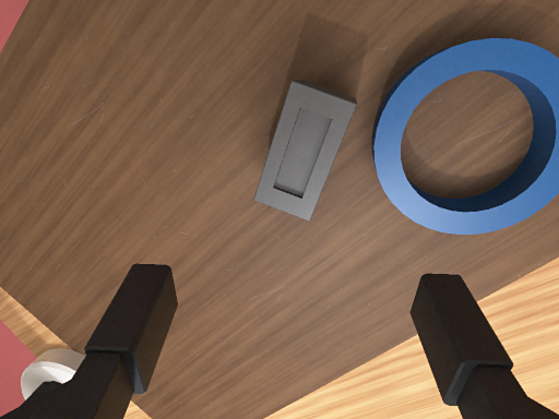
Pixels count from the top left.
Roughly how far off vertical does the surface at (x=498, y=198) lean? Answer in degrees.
0 deg
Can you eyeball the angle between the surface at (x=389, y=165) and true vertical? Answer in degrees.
90 deg
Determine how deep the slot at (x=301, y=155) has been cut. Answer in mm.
3 mm
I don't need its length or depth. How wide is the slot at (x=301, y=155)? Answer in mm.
17 mm
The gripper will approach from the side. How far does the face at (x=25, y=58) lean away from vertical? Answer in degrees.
90 deg
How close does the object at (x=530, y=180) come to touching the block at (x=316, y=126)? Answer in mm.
15 mm
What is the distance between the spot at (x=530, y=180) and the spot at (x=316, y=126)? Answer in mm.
123 mm
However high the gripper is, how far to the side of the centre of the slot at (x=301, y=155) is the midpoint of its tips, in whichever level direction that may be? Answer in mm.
18 mm
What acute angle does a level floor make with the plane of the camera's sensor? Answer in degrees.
23 deg
